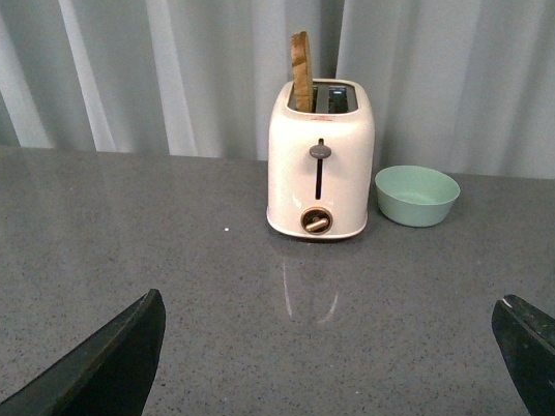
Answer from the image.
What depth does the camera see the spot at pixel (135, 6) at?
~67.4 centimeters
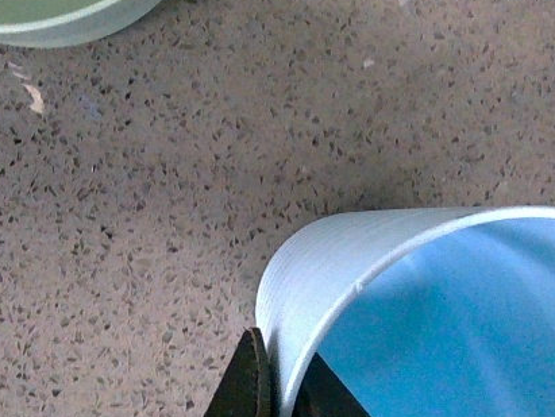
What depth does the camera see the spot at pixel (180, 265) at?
~16.5 centimeters
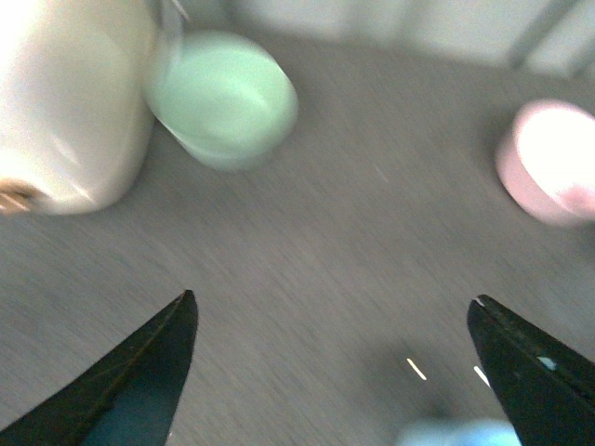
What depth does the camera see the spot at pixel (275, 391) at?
~27.7 centimeters
